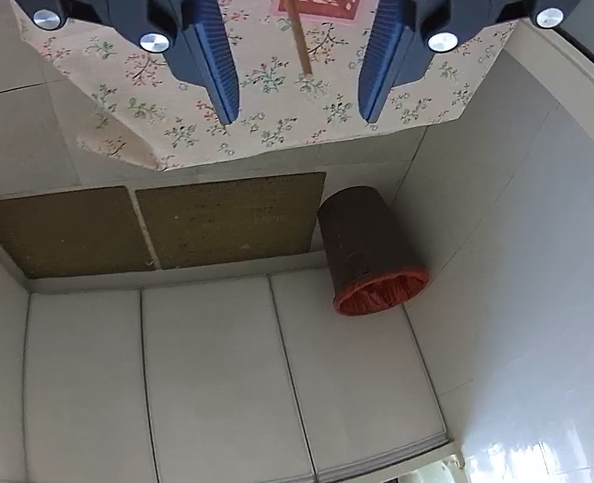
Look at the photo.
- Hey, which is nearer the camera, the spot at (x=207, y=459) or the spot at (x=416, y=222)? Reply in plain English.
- Depth-wise, of the spot at (x=207, y=459) and the spot at (x=416, y=222), the nearer is the spot at (x=207, y=459).
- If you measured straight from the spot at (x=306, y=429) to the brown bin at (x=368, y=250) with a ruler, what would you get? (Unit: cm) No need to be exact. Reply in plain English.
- The 3D distance between the spot at (x=306, y=429) and the brown bin at (x=368, y=250) comes to 50cm.
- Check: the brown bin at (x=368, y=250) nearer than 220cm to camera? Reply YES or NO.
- YES.
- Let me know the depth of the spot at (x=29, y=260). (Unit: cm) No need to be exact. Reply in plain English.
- Looking through the camera, the spot at (x=29, y=260) is about 96cm away.
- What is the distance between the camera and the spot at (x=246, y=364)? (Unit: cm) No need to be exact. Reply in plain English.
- The camera sees the spot at (x=246, y=364) at a depth of 98cm.
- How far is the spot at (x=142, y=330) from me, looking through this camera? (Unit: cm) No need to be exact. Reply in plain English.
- The depth of the spot at (x=142, y=330) is 99cm.
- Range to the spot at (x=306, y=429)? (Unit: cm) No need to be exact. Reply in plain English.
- From the lens, the spot at (x=306, y=429) is about 89cm away.
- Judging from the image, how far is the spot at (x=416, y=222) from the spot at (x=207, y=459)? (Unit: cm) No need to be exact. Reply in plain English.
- The estimated distance from the spot at (x=207, y=459) to the spot at (x=416, y=222) is 86cm.
